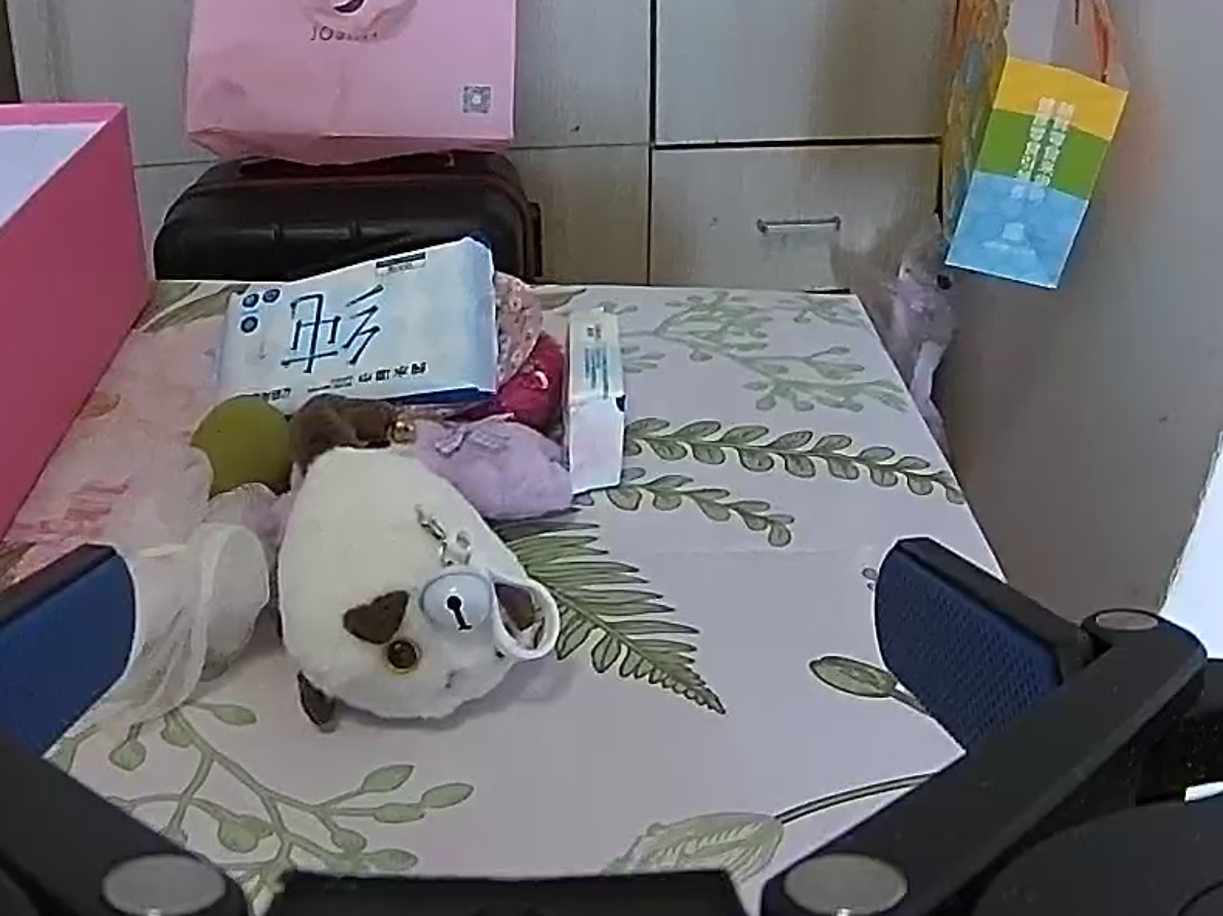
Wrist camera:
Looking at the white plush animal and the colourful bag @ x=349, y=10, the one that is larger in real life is the colourful bag.
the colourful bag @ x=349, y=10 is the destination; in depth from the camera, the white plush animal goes farther
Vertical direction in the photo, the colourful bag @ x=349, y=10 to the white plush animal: down.
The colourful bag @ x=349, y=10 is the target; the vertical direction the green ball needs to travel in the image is up.
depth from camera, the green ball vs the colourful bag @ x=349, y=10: closer
